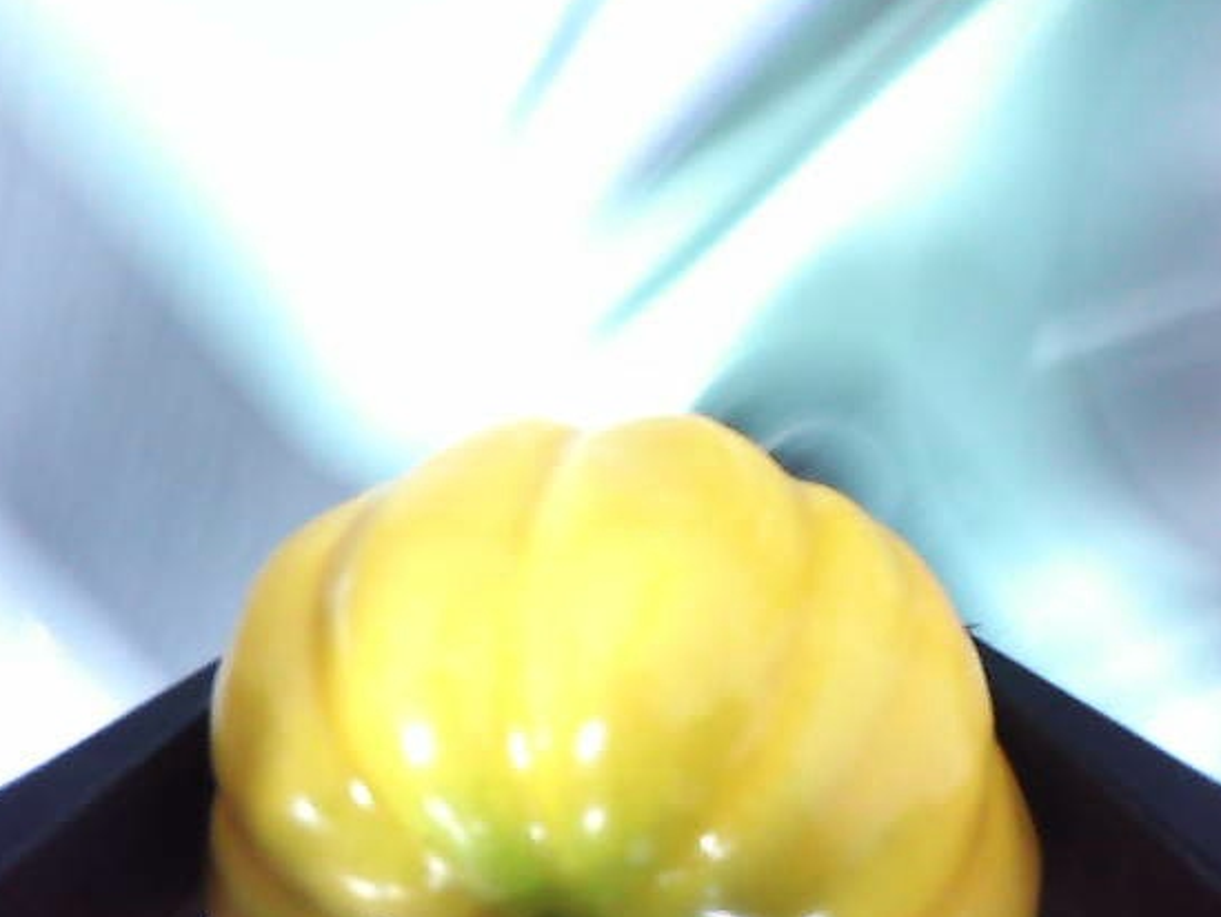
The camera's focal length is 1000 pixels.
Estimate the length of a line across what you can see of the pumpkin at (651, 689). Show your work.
Actual size ~ 7.3 cm
Endpoints: (218, 689), (986, 689)
Apparent size = 986 - 218 = 768 px
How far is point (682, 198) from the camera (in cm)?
18.5
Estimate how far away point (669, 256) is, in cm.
20.4
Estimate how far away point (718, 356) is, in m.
0.21
